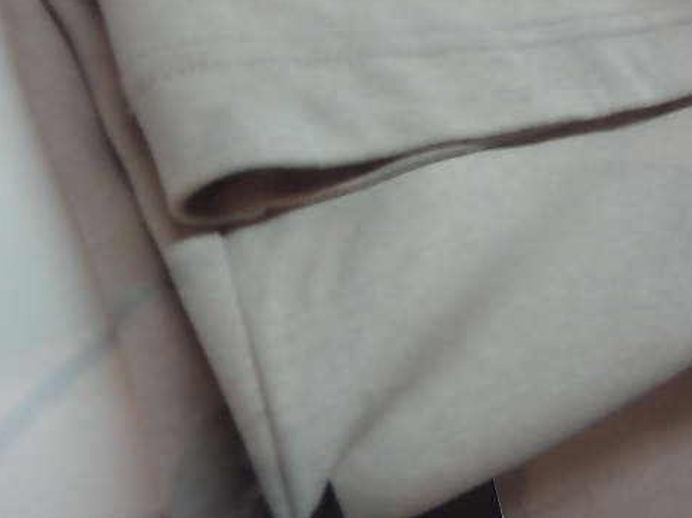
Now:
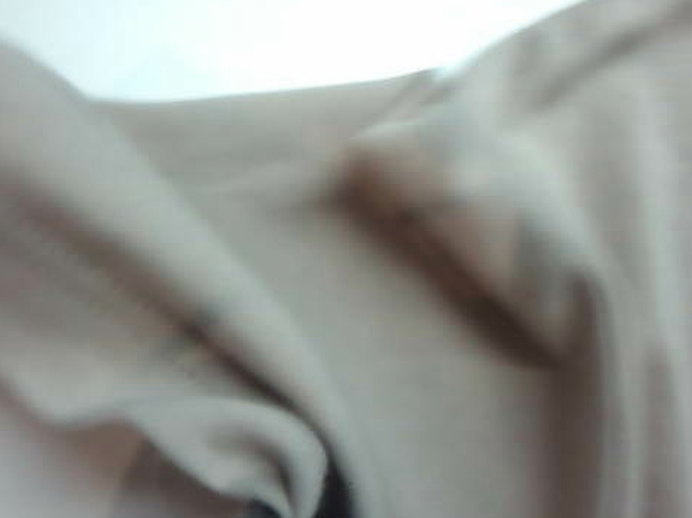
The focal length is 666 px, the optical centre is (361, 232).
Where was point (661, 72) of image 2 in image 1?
out of view
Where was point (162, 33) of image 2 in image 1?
out of view
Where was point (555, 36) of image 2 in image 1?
out of view
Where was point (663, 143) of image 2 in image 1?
out of view
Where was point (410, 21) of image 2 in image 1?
out of view
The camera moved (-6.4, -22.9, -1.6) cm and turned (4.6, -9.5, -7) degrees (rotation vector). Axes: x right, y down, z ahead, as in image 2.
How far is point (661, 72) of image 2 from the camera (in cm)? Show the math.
Match in image 1: out of view, so can't triangulate
Depth by eye ≈ 19.9 cm
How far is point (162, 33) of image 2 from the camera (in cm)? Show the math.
Match in image 1: out of view, so can't triangulate
Depth by eye ≈ 15.7 cm
